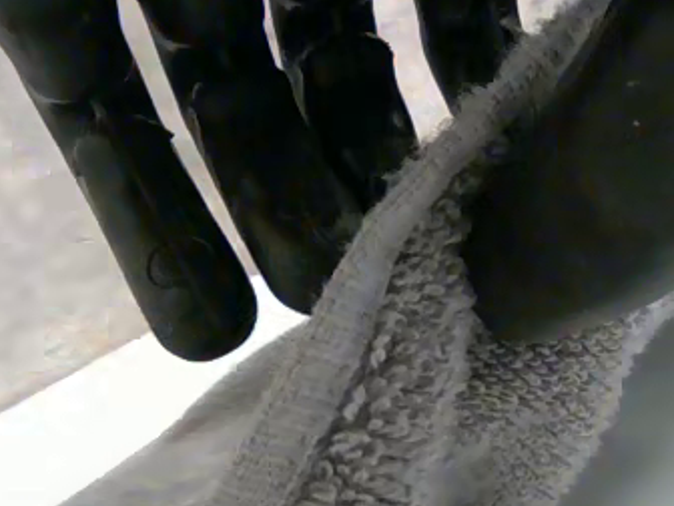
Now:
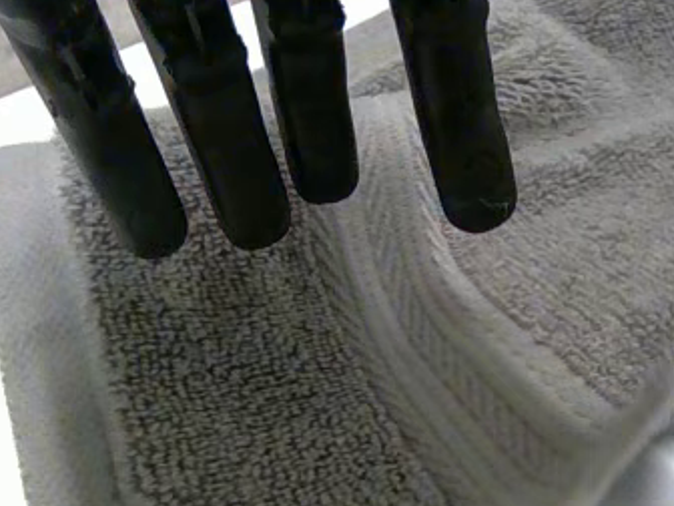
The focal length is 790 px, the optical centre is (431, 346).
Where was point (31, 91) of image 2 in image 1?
out of view
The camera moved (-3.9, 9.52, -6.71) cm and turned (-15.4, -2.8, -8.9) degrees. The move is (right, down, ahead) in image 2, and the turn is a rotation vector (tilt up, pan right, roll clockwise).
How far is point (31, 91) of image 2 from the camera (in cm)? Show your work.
Same point in image 1: out of view, so can't triangulate
Depth by eye ≈ 61.0 cm
